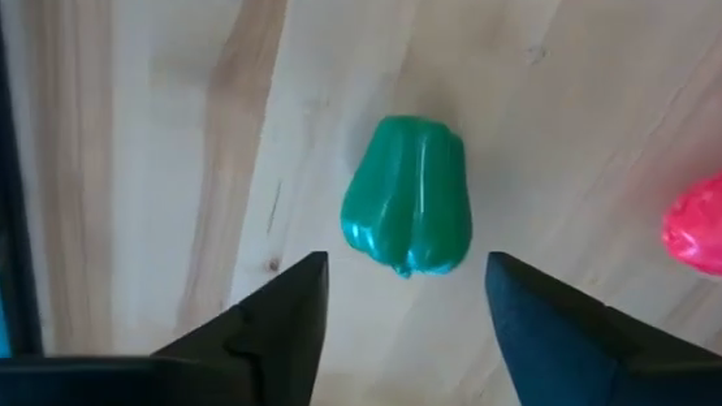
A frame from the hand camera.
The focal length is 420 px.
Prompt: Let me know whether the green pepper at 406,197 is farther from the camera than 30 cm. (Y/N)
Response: N

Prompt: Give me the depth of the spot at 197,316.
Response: about 21.2 cm

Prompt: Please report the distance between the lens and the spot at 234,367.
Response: about 5.3 cm

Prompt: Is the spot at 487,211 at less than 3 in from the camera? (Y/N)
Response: N

